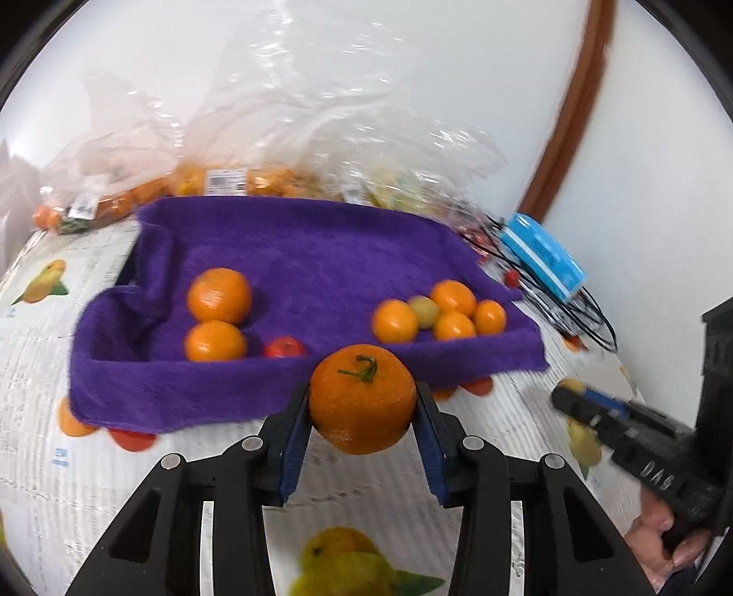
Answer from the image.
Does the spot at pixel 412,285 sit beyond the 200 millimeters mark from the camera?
Yes.
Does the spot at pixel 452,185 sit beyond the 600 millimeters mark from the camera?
No.
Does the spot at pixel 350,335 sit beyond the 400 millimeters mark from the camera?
No.
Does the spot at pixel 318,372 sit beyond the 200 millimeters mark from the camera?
No.
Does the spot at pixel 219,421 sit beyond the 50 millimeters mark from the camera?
Yes.
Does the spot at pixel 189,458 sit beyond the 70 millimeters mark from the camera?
Yes.
